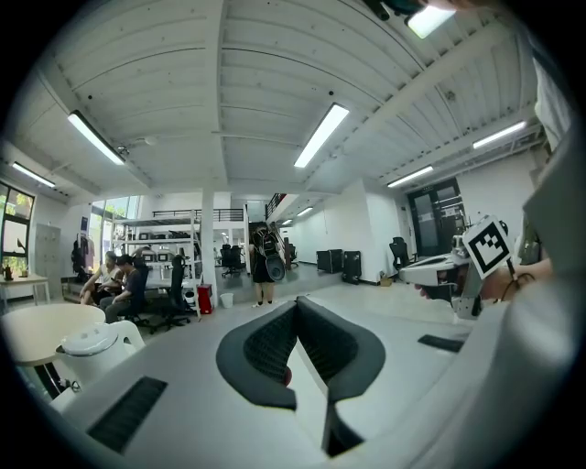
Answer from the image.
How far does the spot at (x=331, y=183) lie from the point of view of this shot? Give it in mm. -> Close to 3465 mm.
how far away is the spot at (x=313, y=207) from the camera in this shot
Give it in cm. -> Maybe 515.8 cm.
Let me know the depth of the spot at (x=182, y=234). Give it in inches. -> About 85.3 in from the camera.
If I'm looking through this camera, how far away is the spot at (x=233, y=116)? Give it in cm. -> 133.1 cm or so.
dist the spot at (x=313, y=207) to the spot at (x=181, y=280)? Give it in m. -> Around 4.575 m.
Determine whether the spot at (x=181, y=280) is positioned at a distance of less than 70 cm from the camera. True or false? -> false
